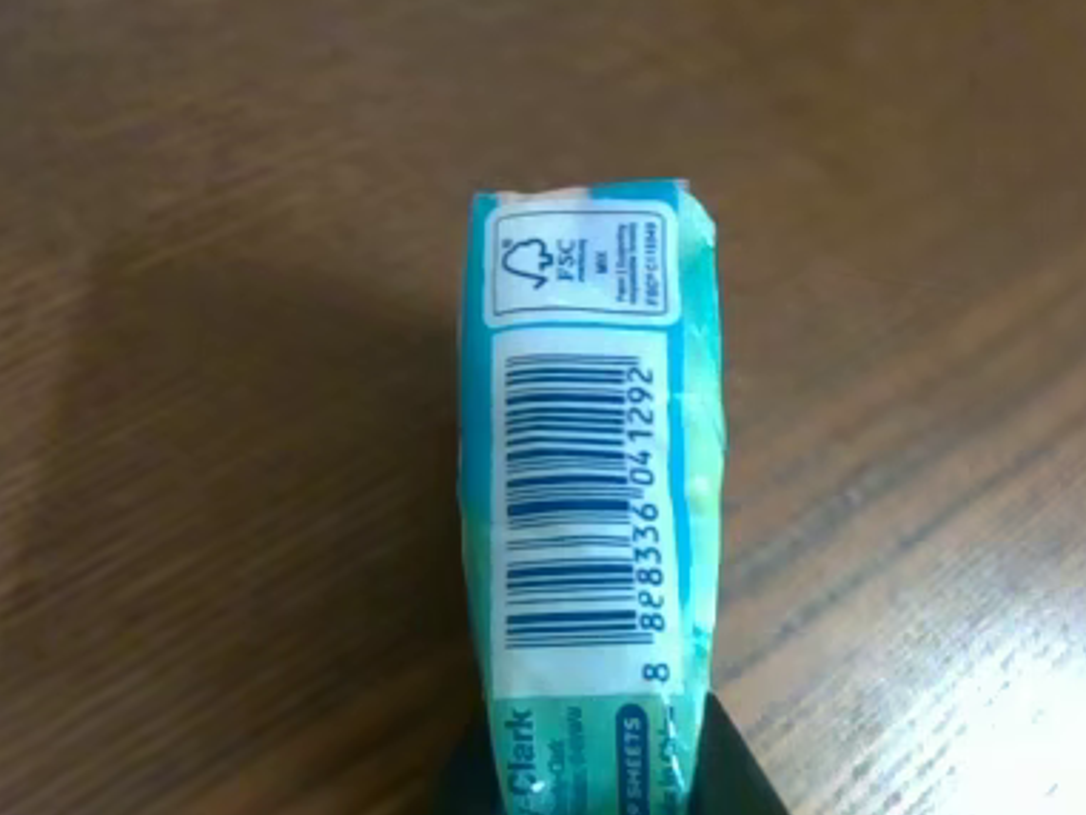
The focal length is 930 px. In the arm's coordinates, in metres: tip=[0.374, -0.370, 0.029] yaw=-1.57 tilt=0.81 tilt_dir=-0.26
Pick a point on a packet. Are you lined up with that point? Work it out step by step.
Packet: at (588, 329)
Spot straight below the gripper: (597, 745)
Offset right in the image: about -0.007 m
Offset up in the image: about 0.037 m
Image right, in the arm's axes = (cos(yaw), sin(yaw)) = (cos(-1.57), sin(-1.57)) = (0.001, -1.000)
Image up, in the arm's axes = (-sin(yaw), cos(yaw)) = (1.000, 0.001)
Move = offset right * image right + offset up * image up = -0.007 * (0.001, -1.000) + 0.037 * (1.000, 0.001) = (0.037, 0.007) m
Target = tip + move = (0.374, -0.370) + (0.037, 0.007) = (0.411, -0.363) m
Length of the move = sqrt(0.037^2 + 0.007^2) = 0.038 m
Lined up (within 0.02 m)? 0.038 >= 0.02, so no
